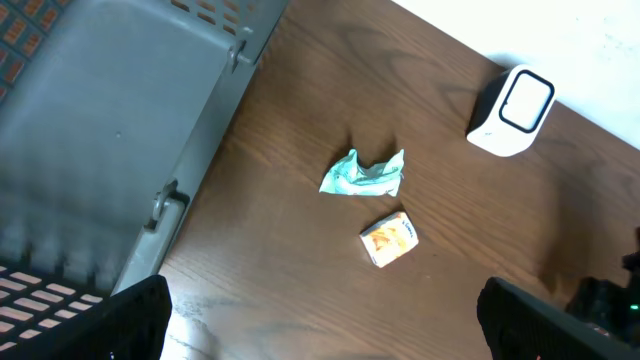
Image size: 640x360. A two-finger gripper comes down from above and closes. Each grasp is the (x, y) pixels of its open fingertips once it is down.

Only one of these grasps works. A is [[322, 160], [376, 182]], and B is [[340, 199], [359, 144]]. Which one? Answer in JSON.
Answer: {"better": "B", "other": "finger_hits_object"}

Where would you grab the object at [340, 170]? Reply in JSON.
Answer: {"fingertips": [[350, 146], [365, 200]]}

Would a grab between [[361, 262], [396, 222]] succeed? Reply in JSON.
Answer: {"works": false, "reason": "finger_hits_object"}

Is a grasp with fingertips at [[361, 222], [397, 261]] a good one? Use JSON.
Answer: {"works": true}

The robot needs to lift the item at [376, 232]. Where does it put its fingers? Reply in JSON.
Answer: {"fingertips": [[370, 216], [391, 263]]}

